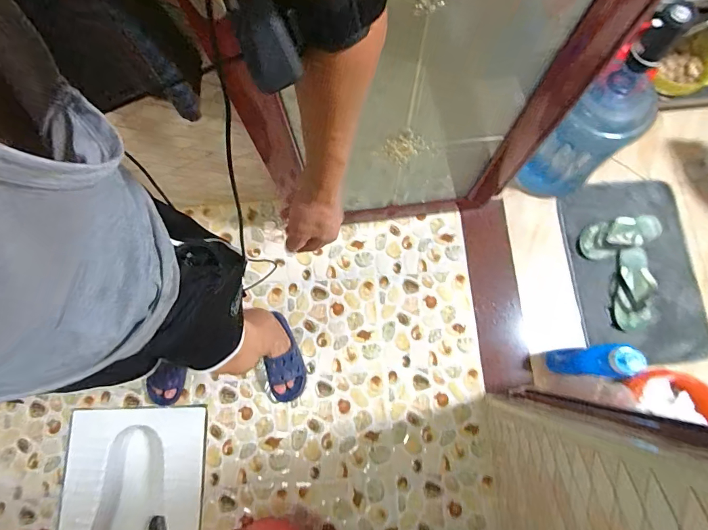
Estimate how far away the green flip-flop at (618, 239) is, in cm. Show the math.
Edges: (577, 248), (660, 223)
Actual size ≈ 28.6 cm
Size in the image = √((660 - 577)² + (248 - 223)²) = 87 px
Focal length ≈ 390 px
Distance = focal length · actual size / size in the image = 390 · 28.6 / 87 = 128.2 cm
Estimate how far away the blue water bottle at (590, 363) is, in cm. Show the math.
Edges: (545, 361), (647, 361)
Actual size ≈ 27.7 cm
Size in the image = 647 - 545 = 102 px
Distance = focal length · actual size / size in the image = 390 · 27.7 / 102 = 105.9 cm
